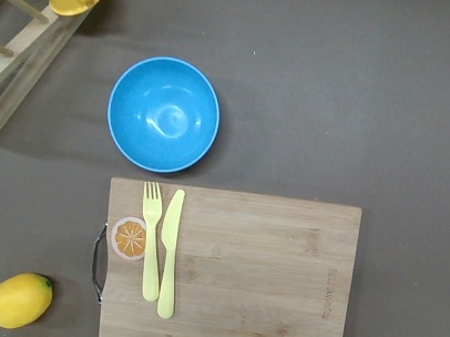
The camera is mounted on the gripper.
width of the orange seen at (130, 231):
0.05 m
